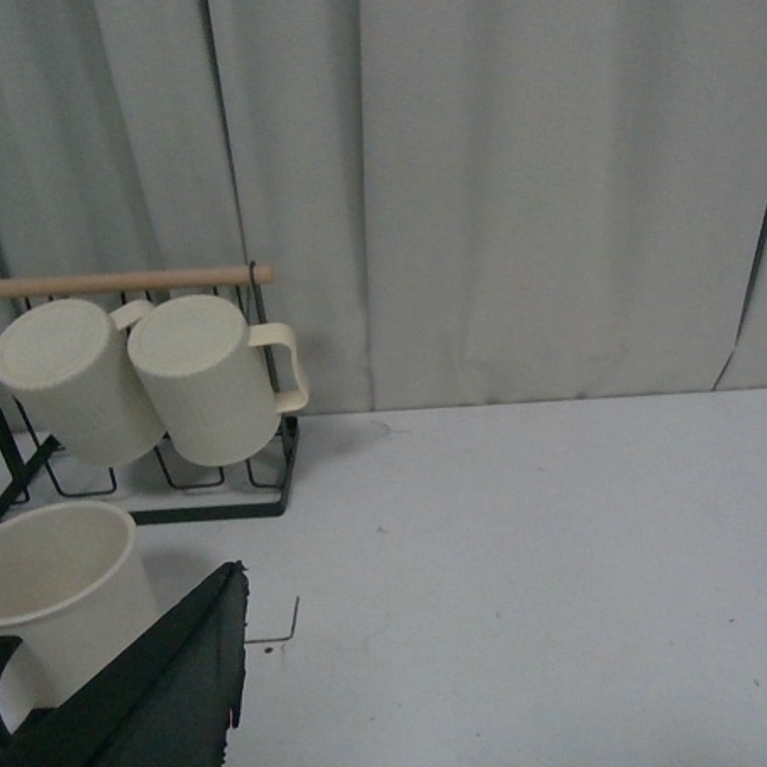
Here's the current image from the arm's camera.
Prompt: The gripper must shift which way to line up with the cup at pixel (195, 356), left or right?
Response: left

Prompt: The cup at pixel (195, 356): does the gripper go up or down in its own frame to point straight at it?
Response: down

